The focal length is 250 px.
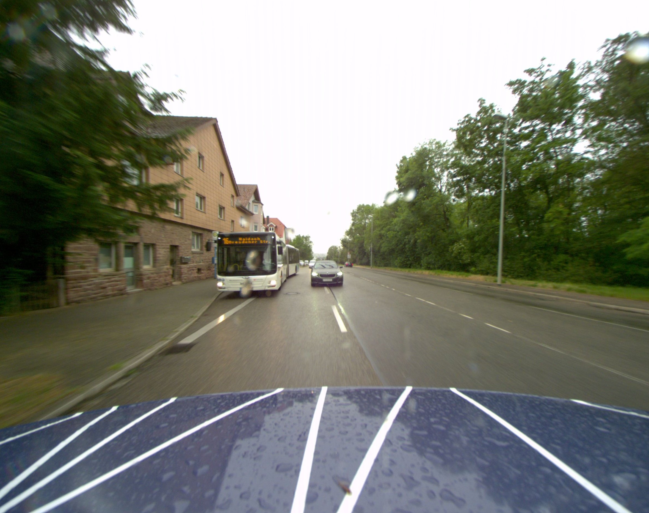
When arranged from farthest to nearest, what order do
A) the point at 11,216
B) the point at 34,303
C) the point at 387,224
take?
the point at 387,224, the point at 34,303, the point at 11,216

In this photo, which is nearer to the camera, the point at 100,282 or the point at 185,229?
the point at 100,282

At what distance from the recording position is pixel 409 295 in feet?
35.9

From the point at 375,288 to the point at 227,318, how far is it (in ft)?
25.9

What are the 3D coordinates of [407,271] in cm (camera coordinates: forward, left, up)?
(3334, -1113, -197)

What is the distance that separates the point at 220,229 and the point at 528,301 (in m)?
19.7

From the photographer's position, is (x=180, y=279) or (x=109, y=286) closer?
(x=109, y=286)

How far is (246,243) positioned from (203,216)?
859cm

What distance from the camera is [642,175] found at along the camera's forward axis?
1521 centimetres

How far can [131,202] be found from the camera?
223 inches

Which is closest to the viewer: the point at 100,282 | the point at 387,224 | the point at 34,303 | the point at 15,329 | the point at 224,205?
the point at 15,329

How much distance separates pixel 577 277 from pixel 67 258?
75.6ft

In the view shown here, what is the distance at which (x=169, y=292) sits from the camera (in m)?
12.1

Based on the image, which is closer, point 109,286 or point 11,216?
point 11,216

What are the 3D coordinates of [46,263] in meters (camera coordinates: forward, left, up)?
(6.94, 7.67, -0.20)

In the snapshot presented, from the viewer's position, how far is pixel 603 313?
7.95m

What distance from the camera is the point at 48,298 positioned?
7488 mm

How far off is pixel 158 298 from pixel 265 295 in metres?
4.35

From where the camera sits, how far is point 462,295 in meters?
11.3

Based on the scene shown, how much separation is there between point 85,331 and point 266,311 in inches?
172

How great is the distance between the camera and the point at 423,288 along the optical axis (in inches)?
531

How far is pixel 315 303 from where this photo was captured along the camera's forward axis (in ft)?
30.9

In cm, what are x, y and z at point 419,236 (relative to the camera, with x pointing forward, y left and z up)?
(3042, -1156, 245)
